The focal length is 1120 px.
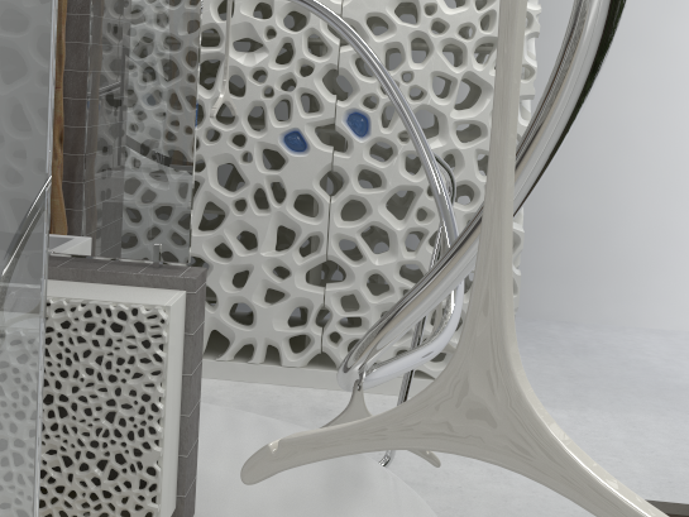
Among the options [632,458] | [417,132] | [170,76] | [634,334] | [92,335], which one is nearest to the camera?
[92,335]

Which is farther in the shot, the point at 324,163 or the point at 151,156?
the point at 324,163

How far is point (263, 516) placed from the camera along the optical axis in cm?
389

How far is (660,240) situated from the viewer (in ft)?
26.4

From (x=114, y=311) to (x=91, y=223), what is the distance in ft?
1.57

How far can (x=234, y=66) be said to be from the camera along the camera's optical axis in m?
5.78

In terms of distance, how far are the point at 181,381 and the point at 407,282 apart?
2.52 metres

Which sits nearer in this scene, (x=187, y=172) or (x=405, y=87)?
(x=187, y=172)

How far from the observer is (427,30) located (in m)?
5.69

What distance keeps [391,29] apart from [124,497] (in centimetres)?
314

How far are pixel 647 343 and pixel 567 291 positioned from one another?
28.0 inches

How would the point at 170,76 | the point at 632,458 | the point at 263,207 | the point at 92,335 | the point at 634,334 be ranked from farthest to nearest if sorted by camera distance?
the point at 634,334 > the point at 263,207 > the point at 632,458 > the point at 170,76 > the point at 92,335

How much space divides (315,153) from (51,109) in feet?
12.8

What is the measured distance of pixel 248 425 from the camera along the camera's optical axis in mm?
4845

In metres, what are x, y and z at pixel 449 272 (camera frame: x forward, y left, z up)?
(2.13, -0.19, -0.02)

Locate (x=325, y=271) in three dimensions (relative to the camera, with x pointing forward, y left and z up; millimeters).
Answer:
(7112, 122, -78)

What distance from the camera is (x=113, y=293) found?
3.41m

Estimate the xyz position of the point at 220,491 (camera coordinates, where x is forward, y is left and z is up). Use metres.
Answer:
(4.09, 0.45, -0.83)

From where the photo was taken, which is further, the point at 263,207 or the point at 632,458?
the point at 263,207

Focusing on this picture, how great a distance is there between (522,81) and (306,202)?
1.63 metres

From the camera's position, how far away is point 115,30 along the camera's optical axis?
354cm

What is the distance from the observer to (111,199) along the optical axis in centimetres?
363

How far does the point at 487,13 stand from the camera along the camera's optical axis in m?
5.69
